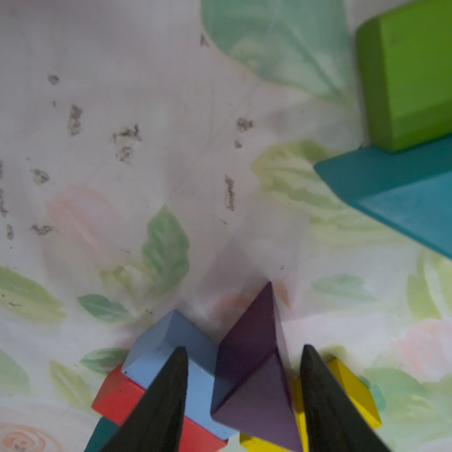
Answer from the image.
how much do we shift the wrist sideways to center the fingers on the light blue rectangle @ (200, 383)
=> My estimate is 1.9 cm to the left.
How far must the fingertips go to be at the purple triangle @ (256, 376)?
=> Close to 1.7 cm.
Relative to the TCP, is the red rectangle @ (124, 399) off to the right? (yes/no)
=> no
